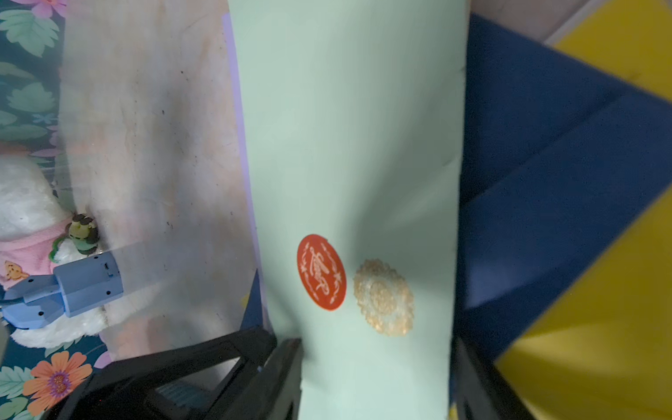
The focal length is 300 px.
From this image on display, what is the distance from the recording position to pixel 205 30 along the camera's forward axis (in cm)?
16.7

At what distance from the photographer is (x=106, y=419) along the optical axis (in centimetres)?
14.7

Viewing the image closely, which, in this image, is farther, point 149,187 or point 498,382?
point 149,187

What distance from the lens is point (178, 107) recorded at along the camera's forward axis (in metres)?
0.212

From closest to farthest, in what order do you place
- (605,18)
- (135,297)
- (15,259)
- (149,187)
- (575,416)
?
(605,18), (575,416), (149,187), (135,297), (15,259)

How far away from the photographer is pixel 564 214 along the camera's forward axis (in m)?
0.068

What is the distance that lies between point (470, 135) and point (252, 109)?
4.18 inches

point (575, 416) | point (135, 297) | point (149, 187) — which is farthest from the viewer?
point (135, 297)

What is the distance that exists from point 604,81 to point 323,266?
10.8 centimetres

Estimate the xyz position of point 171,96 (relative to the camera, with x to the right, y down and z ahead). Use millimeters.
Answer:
(-114, -75, 216)

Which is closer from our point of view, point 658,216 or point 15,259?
point 658,216

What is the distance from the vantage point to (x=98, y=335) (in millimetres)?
690

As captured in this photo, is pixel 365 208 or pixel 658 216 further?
pixel 365 208

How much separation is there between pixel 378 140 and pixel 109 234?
471 mm

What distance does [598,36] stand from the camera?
0.057 metres

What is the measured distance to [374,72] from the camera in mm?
90

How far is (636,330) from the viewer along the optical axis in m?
0.065

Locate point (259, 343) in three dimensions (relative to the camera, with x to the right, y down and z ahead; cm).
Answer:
(-3.9, 6.5, 16.8)

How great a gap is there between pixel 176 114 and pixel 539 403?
0.244 metres

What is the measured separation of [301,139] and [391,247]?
0.056 m

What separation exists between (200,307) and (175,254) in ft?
0.166

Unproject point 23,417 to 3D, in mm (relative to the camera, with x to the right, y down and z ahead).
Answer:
(-543, 335, 618)

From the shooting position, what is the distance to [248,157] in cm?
16.0
